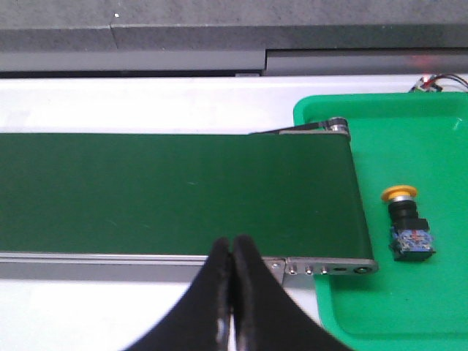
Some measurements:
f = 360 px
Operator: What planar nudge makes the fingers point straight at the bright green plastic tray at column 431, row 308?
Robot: right by 192 millimeters; down by 184 millimeters
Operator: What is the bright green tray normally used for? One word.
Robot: Holding
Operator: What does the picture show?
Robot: A dark green conveyor belt stands on a white surface beside a bright green tray holding a small dark object with an orange top, with a dark gripper at the bottom edge.
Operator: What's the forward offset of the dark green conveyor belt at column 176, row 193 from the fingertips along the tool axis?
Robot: 239 millimeters
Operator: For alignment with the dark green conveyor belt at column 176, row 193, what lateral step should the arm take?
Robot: left by 62 millimeters
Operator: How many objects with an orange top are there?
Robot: There is one object with an orange top.
